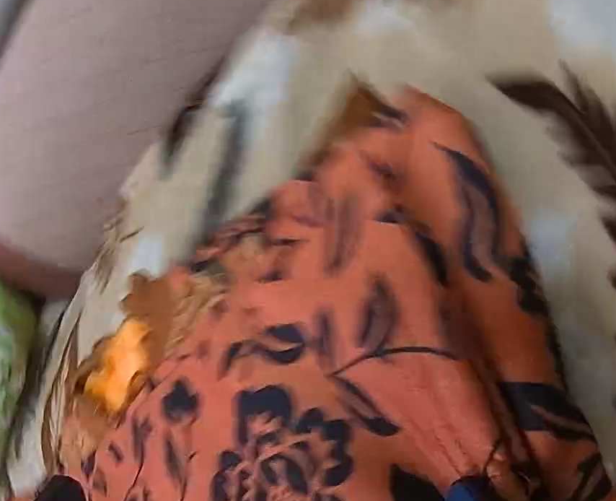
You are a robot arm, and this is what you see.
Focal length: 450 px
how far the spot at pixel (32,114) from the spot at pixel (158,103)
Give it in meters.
roughly 0.139 meters
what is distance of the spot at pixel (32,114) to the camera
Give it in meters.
Around 0.383 meters.
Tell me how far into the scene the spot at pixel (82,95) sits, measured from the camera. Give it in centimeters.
The camera is 37.6 centimeters from the spot at pixel (82,95).
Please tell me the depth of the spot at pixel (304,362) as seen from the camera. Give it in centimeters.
About 15.8 centimeters from the camera.
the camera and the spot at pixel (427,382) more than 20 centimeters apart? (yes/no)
No.
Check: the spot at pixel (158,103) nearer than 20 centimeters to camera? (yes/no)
No.
